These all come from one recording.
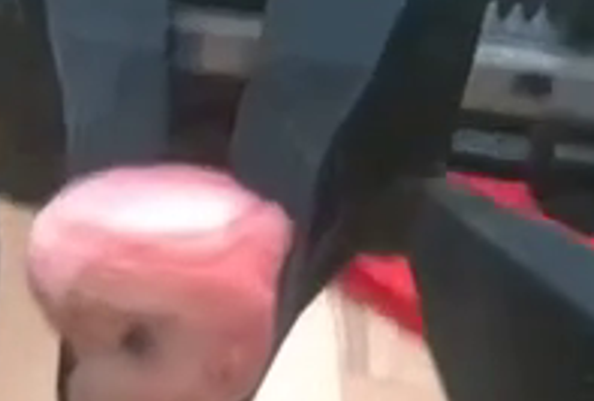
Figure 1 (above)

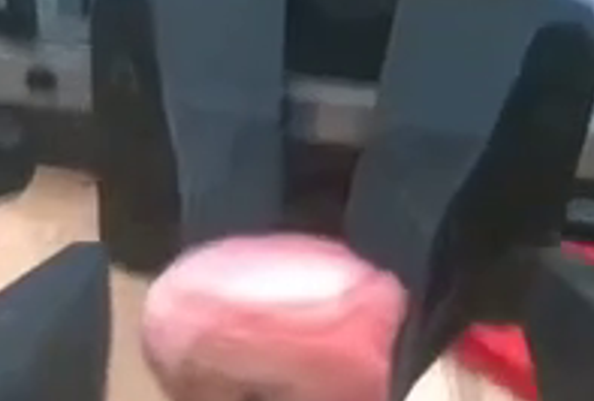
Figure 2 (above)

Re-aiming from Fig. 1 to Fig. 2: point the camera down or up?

up

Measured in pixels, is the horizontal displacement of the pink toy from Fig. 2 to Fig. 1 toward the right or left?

left

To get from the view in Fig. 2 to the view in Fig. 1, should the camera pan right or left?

right

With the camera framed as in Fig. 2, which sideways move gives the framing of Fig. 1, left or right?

right

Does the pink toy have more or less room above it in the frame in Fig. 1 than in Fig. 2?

less

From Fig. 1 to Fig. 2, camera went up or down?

up

